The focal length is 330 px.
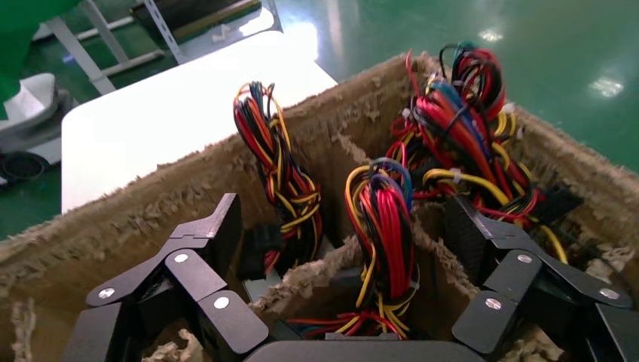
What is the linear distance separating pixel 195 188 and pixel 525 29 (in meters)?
2.087

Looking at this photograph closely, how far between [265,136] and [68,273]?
15.5cm

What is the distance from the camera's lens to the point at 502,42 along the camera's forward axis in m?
1.708

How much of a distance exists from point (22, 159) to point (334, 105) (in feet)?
6.228

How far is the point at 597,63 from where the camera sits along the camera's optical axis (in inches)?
58.83

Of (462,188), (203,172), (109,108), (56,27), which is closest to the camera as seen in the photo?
(462,188)

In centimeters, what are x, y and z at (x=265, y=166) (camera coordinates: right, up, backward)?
(-3.4, 1.1, -20.0)

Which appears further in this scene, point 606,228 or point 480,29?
point 480,29

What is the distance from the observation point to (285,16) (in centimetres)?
234.7

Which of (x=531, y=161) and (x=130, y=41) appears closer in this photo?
(x=531, y=161)

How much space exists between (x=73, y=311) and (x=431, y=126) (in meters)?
0.258

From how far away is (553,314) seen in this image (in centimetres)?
9.4

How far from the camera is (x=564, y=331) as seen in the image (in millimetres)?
94

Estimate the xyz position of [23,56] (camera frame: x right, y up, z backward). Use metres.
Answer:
(-1.210, 0.520, -1.323)

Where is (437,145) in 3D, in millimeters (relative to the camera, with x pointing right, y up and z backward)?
(60, 20, -170)

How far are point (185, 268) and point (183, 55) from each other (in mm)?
1547

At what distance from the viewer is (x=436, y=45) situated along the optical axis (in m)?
1.794

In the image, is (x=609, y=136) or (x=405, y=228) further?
(x=609, y=136)

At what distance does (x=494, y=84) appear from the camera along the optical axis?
6.80 inches

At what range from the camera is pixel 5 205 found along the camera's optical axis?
154.4cm

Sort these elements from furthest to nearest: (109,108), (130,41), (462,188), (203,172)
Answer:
1. (130,41)
2. (109,108)
3. (203,172)
4. (462,188)

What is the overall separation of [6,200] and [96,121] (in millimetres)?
1321

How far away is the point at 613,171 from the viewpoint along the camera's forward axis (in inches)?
6.31
